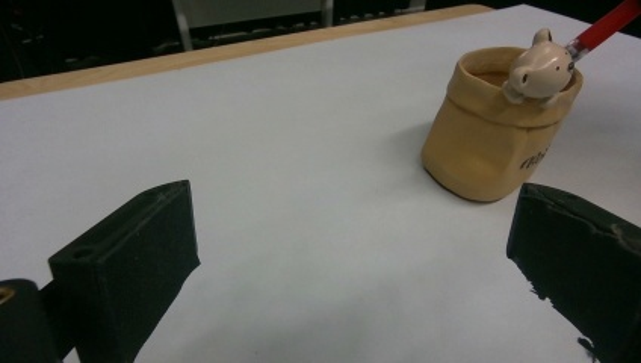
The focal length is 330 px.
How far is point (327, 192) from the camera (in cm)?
22.8
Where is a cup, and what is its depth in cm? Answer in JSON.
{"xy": [490, 142], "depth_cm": 19.4}
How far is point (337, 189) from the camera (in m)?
0.23
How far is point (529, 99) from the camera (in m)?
0.17
